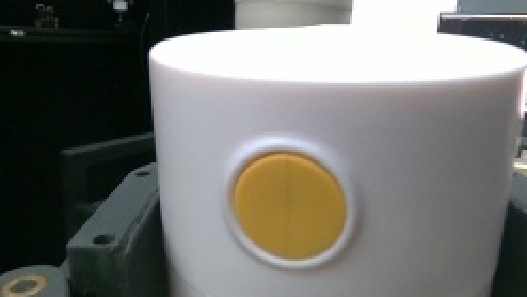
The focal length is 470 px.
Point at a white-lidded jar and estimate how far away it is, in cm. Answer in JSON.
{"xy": [338, 127], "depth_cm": 5.7}
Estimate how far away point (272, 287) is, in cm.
6.5
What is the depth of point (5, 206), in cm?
130.3
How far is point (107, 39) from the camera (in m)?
1.46
